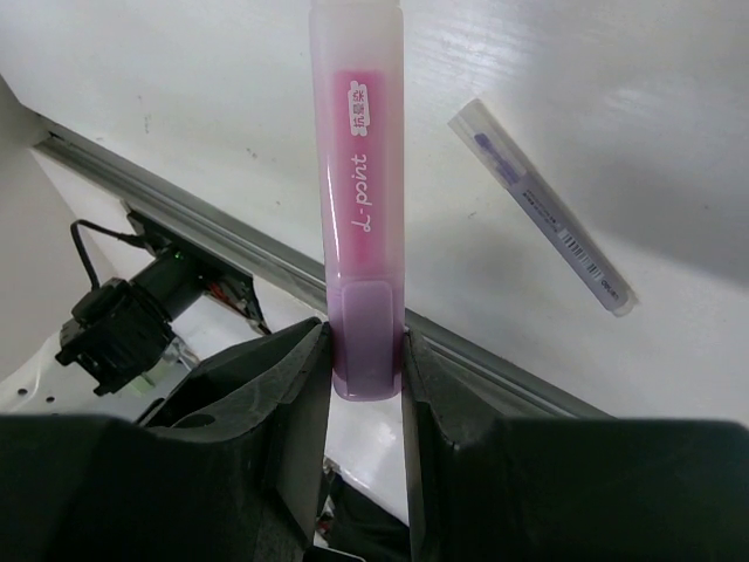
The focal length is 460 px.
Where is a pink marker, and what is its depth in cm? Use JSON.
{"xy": [357, 34], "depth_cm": 10.5}
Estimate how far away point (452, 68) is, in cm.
18.4
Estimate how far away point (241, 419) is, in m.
0.075
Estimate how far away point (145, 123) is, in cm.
37.2
